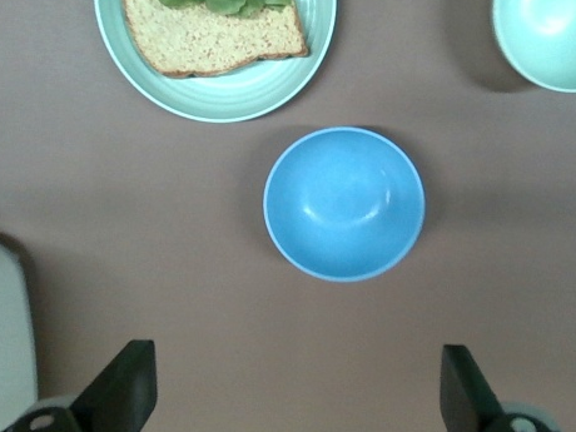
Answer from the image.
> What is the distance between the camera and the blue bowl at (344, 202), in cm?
45.5
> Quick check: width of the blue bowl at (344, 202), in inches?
5.4
